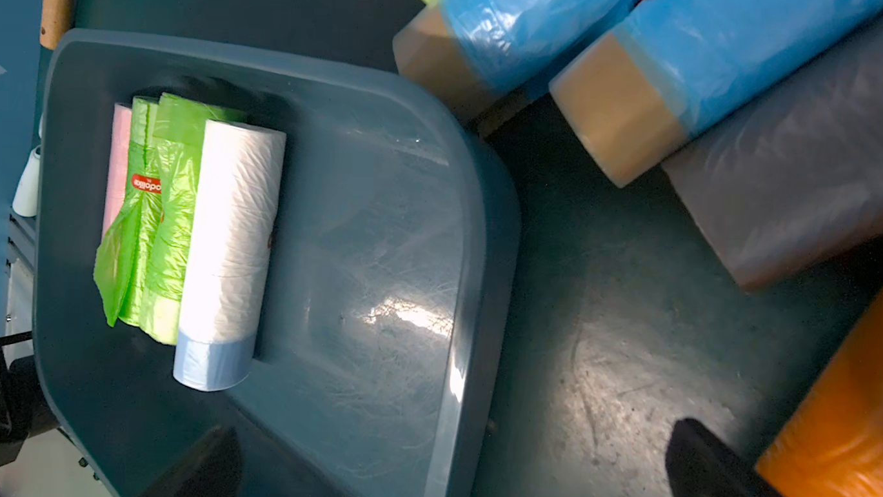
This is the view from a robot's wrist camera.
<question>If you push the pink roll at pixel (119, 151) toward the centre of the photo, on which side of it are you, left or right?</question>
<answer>Left</answer>
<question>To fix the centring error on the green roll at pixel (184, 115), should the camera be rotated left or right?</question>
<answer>Left</answer>
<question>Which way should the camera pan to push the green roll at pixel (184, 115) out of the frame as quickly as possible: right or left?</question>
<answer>Right</answer>
